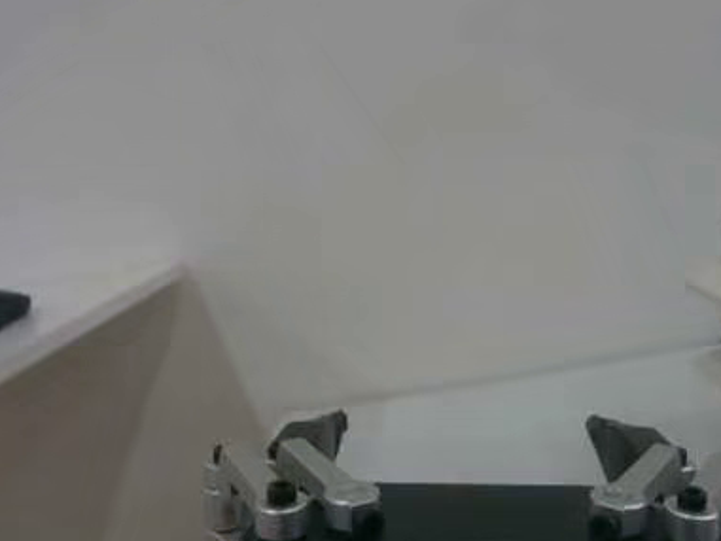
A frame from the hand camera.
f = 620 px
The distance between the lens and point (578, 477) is 51 cm.
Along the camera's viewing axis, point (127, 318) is 79 cm out.
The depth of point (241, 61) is 68 cm.
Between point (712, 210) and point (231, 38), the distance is 56 cm.
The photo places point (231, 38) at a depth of 68 cm.
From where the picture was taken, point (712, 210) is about 65 cm away.
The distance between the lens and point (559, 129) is 65 cm.
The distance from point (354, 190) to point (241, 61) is 18 cm.
